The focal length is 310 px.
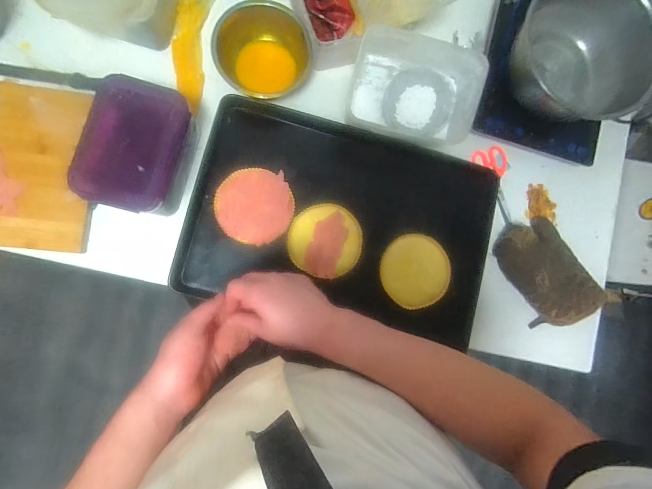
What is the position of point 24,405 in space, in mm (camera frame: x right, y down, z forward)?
(-1371, 734, 1419)

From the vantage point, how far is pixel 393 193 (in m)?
0.648

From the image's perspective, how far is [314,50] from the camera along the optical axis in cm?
58.8

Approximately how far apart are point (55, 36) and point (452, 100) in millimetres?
806

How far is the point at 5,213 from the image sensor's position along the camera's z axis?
22.36 inches

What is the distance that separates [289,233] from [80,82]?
0.497m

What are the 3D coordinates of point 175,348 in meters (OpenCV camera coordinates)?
(-0.169, 0.117, 0.351)

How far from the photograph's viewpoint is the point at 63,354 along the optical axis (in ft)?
4.751

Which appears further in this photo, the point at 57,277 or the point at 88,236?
the point at 57,277

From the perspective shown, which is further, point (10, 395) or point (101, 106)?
point (10, 395)

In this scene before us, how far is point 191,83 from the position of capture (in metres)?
0.616

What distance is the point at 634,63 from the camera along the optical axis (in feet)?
1.920

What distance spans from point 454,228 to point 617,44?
1.511 feet

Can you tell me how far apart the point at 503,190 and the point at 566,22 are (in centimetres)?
33.9

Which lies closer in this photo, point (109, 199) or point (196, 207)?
point (109, 199)

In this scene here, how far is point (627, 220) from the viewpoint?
712 mm

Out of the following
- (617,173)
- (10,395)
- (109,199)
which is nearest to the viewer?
(109,199)

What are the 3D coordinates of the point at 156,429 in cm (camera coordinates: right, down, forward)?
(-17.7, 19.2, 32.5)

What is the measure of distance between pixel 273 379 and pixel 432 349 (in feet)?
0.580

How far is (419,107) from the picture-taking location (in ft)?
2.133

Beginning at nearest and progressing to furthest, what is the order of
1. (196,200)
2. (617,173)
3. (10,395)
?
1. (196,200)
2. (617,173)
3. (10,395)

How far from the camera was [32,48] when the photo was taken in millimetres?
611

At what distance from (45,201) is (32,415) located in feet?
4.764
